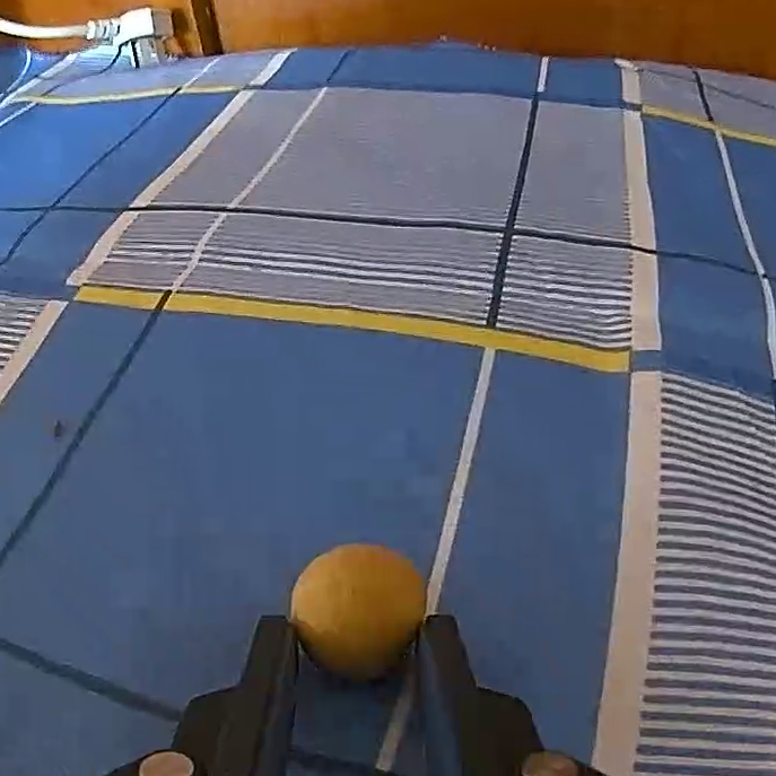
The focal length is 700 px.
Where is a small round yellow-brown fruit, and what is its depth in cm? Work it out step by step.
Location: (359, 599)
Opposite edges: (319, 662), (393, 550)
Size in the image = sqrt((393 - 319)**2 + (662 - 550)**2) = 134 px
Physical size ~ 2.3 cm
Depth = focal length * physical size / size in the image = 700 * 2.3 / 134 = 12.0 cm
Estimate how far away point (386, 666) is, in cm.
11.7
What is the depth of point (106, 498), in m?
0.154
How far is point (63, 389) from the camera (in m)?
0.179
